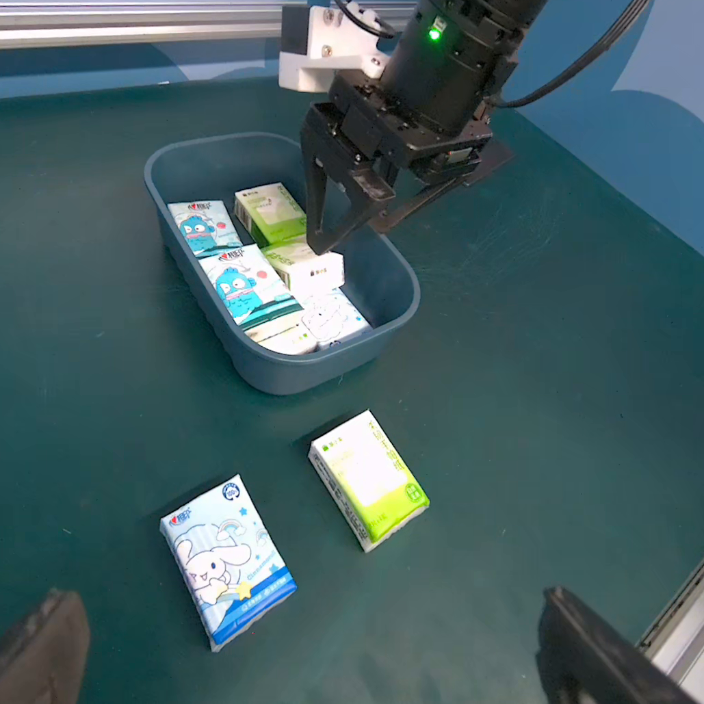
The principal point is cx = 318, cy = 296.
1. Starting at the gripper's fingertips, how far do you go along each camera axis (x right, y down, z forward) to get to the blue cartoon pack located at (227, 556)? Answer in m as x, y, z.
(-0.047, 0.066, 0.161)
